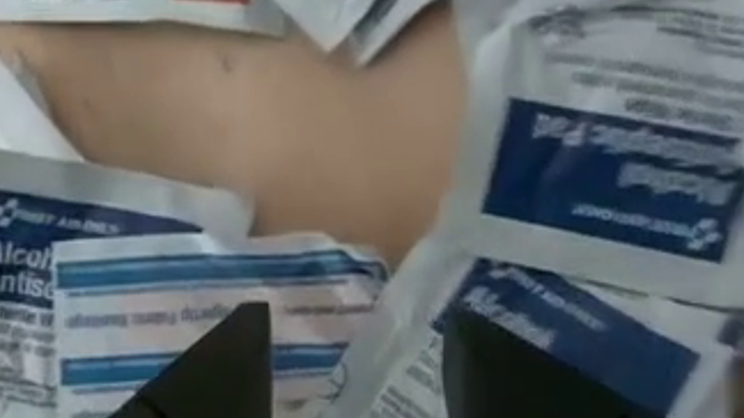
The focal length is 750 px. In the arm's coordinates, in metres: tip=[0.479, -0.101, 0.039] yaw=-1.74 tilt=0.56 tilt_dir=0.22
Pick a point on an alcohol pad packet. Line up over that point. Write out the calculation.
Alcohol pad packet: at (24, 203)
Spot straight below the gripper: (372, 338)
Offset right in the image ≈ -0.060 m
Offset up in the image ≈ 0.023 m
Image right, in the arm's axes = (cos(yaw), sin(yaw)) = (cos(-1.74), sin(-1.74)) = (-0.168, -0.986)
Image up, in the arm's axes = (-sin(yaw), cos(yaw)) = (0.986, -0.168)
Move = offset right × image right + offset up × image up = -0.060 × (-0.168, -0.986) + 0.023 × (0.986, -0.168) = (0.033, 0.055) m
Goal = tip + move = (0.479, -0.101) + (0.033, 0.055) = (0.512, -0.046) m
Distance to move = √(0.033² + 0.055²) = 0.064 m
Lined up already (within 0.02 m)? 0.064 ≥ 0.02, so no
